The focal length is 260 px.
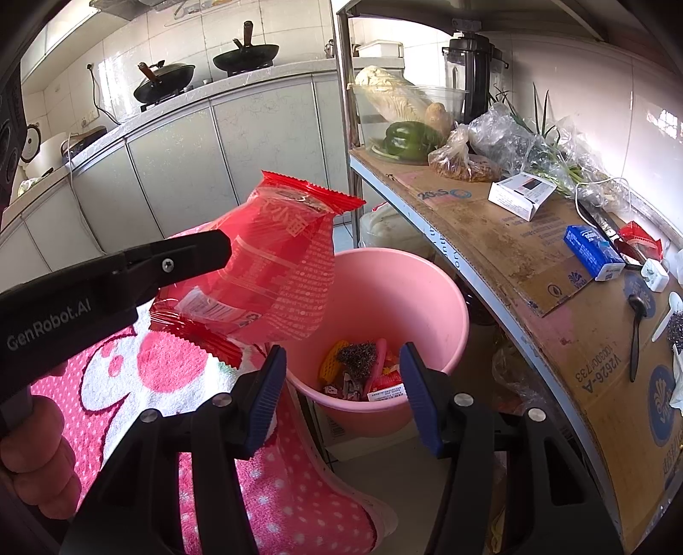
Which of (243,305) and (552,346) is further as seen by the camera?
(552,346)

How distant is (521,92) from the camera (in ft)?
1.270

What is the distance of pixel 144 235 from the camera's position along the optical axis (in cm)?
95.7

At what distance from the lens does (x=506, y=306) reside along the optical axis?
0.208 meters

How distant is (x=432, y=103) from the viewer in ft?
1.302

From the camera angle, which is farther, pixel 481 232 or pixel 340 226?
pixel 340 226

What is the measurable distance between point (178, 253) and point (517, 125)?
1.587 feet

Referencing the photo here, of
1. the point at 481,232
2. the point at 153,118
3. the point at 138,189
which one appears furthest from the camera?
the point at 138,189

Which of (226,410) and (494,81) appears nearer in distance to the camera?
(226,410)

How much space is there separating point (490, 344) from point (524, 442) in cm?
55.9

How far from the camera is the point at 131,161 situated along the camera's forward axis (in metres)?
0.732

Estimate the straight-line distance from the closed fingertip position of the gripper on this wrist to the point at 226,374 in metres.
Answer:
0.126

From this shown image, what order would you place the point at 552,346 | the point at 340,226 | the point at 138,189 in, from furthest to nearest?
the point at 340,226
the point at 138,189
the point at 552,346

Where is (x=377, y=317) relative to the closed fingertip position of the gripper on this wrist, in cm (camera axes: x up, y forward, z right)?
(-2.2, 30.2, 5.6)

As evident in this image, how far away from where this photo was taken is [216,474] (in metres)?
0.045

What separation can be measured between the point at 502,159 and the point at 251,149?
886mm

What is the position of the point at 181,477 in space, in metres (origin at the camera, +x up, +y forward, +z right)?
(-0.153, 0.133, -0.126)

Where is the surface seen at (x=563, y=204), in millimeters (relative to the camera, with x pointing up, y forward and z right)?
(123, 296, 352)

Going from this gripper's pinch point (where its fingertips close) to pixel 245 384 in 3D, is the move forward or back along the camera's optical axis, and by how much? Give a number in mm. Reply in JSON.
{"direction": "back", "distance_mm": 44}

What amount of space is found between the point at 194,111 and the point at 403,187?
2.905ft

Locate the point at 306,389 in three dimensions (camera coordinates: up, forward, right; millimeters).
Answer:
(-98, 225, -33)

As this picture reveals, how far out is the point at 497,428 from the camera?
64 millimetres

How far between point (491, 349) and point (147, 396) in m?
0.621

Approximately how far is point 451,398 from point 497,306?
19.0 centimetres

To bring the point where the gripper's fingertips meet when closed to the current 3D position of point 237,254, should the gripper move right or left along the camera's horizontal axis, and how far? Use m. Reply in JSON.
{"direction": "left", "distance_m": 0.050}

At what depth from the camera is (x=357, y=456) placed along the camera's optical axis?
511 millimetres

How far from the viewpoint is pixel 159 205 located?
90.4 centimetres
